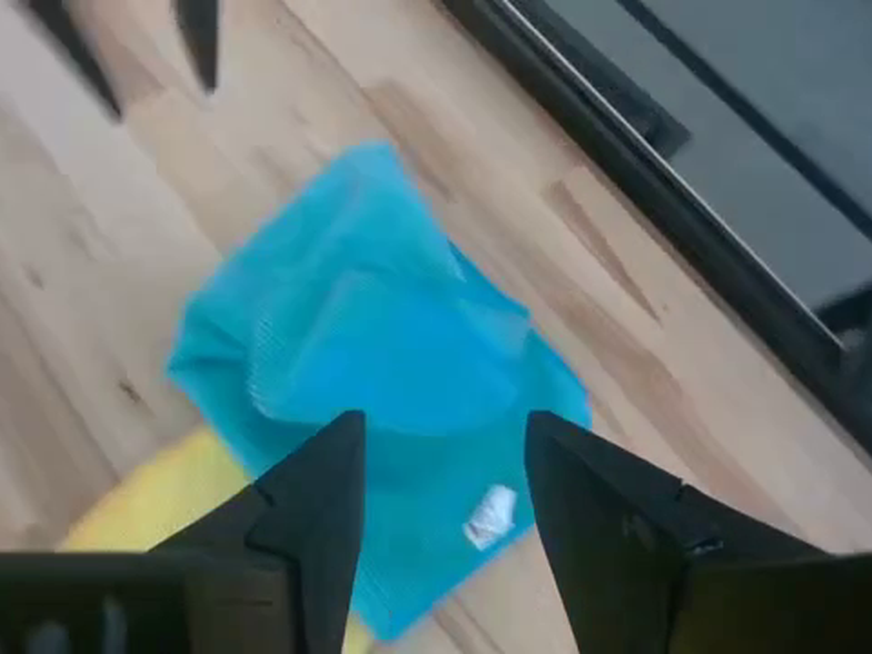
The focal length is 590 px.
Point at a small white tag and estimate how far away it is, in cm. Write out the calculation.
Pixel: (491, 520)
Endpoints: (474, 546), (512, 491)
Size in the image = √((512 − 474)² + (546 − 491)²) = 67 px
Real size ≈ 3.0 cm
Distance = focal length × real size / size in the image = 590 × 3.0 / 67 = 26.4 cm
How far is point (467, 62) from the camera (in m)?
0.385
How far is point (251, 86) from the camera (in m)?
0.349
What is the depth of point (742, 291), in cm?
34.0
